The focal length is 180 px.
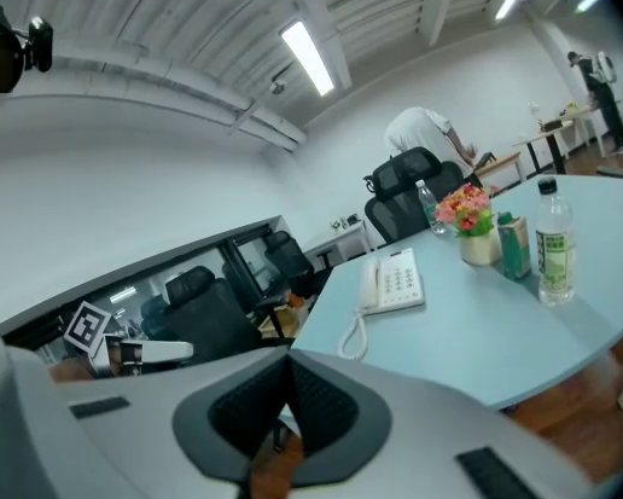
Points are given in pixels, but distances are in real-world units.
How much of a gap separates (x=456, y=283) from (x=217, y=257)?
7.011 feet

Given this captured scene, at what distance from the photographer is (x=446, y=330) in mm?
293

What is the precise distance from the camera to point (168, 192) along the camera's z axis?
50.14 inches

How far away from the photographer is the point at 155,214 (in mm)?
1101

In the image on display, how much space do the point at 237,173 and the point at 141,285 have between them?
184.5cm

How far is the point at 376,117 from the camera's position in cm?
261.9

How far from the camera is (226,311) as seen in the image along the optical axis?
1.144 m

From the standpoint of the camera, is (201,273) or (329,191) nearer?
(201,273)

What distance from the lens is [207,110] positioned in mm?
1357

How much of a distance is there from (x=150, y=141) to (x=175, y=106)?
463 millimetres

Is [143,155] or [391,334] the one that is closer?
[391,334]

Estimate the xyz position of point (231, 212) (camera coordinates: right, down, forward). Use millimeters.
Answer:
(-885, -423, 1885)

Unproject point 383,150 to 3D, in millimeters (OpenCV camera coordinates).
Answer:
(1189, -1596, 2713)

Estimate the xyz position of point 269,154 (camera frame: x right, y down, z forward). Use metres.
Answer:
(-0.774, -1.861, 3.252)

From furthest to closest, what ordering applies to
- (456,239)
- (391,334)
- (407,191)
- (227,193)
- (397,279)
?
(227,193), (407,191), (456,239), (397,279), (391,334)

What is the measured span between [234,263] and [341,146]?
8.446 feet

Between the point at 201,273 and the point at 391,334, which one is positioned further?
the point at 201,273

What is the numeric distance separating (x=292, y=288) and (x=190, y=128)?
2.378 meters

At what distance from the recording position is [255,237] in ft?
8.254

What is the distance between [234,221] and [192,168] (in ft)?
2.474

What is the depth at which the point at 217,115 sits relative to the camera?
1496 millimetres

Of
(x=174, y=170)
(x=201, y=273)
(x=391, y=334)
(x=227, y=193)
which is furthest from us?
(x=227, y=193)

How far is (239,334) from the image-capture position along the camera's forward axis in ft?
3.768
